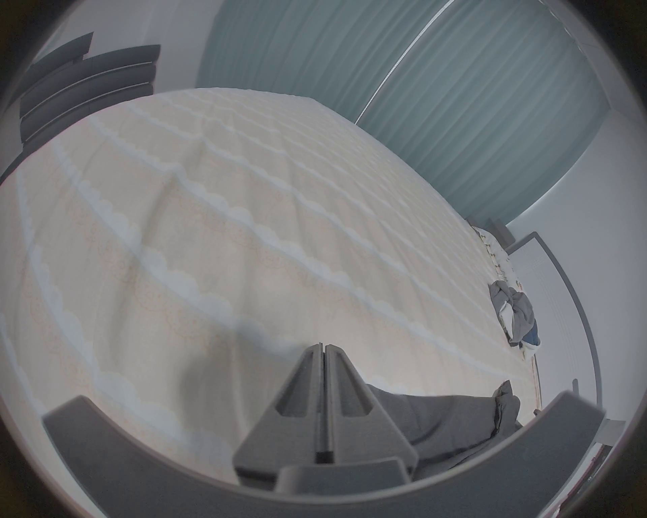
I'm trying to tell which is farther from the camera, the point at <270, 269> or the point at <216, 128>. Of the point at <270, 269> and the point at <216, 128>, the more distant from the viewpoint is the point at <216, 128>.
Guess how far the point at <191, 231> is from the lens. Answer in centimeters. From where the picture was taken, the point at <191, 231> is about 11.7cm away.
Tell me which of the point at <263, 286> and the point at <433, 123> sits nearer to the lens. The point at <263, 286> and the point at <433, 123> differ in depth, and the closer of them is the point at <263, 286>.
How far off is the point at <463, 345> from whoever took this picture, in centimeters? The estimated depth of the point at <463, 345> from the camera is 21.9cm.
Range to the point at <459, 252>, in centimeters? The range from the camera to the point at <459, 252> is 45.9cm.
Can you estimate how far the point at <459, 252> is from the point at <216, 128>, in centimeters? The distance from the point at <216, 128> to the point at <459, 252> is 67.2cm.
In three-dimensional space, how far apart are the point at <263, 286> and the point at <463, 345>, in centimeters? The direct distance between the point at <263, 286> and the point at <463, 345> works out to 31.3cm.
